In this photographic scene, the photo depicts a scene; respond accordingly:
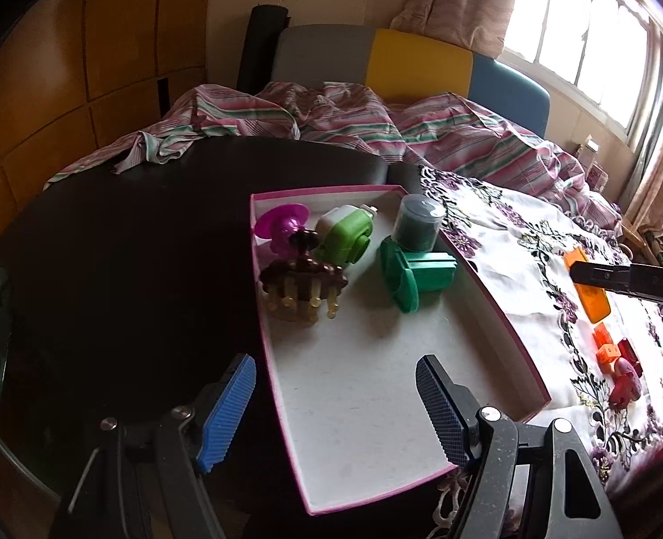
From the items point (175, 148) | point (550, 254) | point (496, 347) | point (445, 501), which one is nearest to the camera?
point (445, 501)

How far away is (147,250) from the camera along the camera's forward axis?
0.887ft

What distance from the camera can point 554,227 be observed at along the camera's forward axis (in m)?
0.438

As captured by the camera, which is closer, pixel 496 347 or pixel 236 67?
pixel 496 347

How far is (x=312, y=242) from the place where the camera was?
21.8 centimetres

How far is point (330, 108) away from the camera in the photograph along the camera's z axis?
66.9 cm

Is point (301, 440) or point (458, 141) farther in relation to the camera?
point (458, 141)

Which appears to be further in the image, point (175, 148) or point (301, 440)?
point (175, 148)

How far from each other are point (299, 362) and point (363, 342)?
53mm

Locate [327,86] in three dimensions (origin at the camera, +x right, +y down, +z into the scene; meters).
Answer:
(-0.016, -0.615, 0.762)

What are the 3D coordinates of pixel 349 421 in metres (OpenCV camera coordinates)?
(0.012, 0.102, 0.163)

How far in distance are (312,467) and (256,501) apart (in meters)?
0.046

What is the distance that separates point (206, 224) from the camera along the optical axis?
30.9 cm

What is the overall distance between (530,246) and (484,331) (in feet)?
0.810

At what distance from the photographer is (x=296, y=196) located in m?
0.312

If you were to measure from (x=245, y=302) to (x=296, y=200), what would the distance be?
14.0 centimetres

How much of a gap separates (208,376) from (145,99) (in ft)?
3.987

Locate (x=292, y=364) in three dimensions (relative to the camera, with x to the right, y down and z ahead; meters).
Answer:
(-0.028, 0.070, 0.190)

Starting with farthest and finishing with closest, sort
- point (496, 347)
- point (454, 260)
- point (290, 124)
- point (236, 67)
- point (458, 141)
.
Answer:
point (236, 67) → point (458, 141) → point (290, 124) → point (454, 260) → point (496, 347)

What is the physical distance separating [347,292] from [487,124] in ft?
2.474

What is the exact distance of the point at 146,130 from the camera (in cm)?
53.2

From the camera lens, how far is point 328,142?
61.6 cm

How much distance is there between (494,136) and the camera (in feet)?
1.941
